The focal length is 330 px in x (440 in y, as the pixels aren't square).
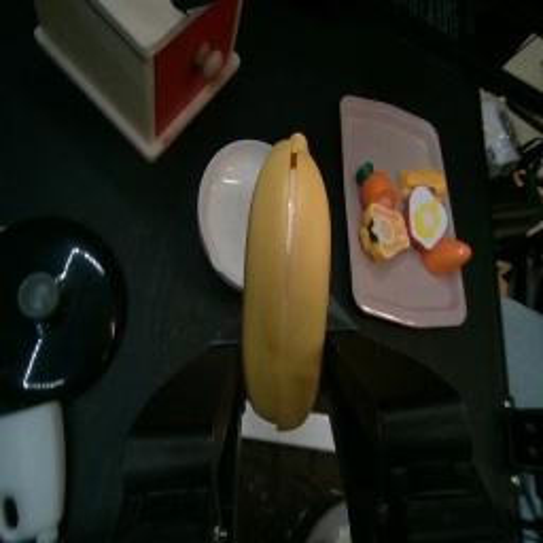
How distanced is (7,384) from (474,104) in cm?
63.4

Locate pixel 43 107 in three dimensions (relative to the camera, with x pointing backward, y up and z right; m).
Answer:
(-0.315, 0.120, -0.219)

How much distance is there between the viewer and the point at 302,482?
0.949ft

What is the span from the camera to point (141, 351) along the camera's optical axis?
28.3cm

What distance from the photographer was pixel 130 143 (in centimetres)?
33.0

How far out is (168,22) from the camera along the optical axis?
0.254m

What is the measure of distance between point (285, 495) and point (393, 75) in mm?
441

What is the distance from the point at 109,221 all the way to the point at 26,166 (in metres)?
0.081

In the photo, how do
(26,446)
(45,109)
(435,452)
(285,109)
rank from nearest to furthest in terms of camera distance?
(435,452) < (26,446) < (45,109) < (285,109)

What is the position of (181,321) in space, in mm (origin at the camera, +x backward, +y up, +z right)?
(-299, -32, -82)

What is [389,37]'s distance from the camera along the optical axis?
501 millimetres

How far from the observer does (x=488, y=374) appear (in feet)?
1.249

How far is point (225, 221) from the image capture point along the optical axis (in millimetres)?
325

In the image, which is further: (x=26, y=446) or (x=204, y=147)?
(x=204, y=147)

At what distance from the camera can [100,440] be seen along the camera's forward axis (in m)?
0.258

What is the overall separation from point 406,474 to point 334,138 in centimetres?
38.1

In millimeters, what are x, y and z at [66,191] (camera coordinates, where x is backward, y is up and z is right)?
(-300, 56, -187)

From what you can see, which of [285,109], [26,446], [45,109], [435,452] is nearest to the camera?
[435,452]

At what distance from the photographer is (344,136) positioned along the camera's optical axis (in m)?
0.410

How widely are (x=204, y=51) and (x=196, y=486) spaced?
30.9cm

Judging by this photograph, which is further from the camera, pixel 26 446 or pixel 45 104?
pixel 45 104

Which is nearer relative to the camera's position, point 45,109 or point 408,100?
point 45,109

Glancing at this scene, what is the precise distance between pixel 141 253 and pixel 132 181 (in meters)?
0.058
